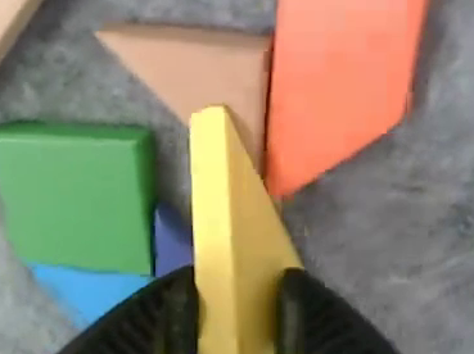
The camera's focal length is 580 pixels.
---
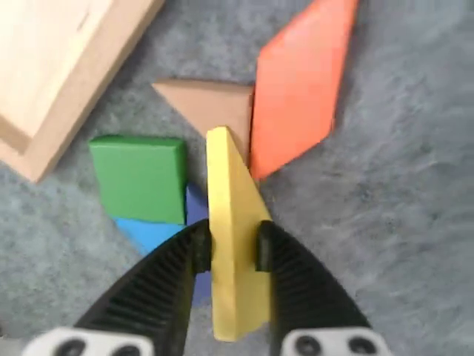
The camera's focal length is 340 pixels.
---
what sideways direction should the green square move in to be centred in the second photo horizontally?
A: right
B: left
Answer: A
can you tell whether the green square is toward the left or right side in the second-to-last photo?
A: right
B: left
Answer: B
